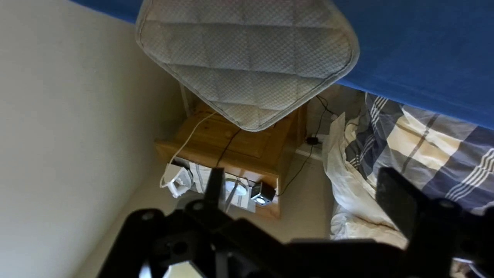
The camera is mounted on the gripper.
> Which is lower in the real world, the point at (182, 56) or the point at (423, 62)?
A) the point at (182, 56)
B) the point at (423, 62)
B)
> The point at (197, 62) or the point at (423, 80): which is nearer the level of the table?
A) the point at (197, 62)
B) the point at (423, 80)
B)
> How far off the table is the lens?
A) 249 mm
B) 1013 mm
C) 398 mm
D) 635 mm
C)
